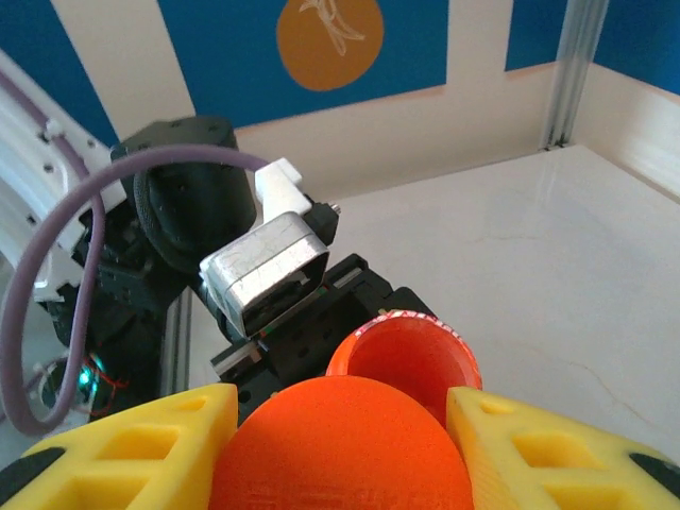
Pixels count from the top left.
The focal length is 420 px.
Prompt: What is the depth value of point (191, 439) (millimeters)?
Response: 67 millimeters

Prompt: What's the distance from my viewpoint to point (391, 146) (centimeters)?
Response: 75 centimeters

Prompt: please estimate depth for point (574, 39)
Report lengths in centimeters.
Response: 70 centimeters

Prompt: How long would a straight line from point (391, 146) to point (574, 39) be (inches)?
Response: 14 inches

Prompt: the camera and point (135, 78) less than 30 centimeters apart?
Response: No

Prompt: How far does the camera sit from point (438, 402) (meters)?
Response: 0.14 meters

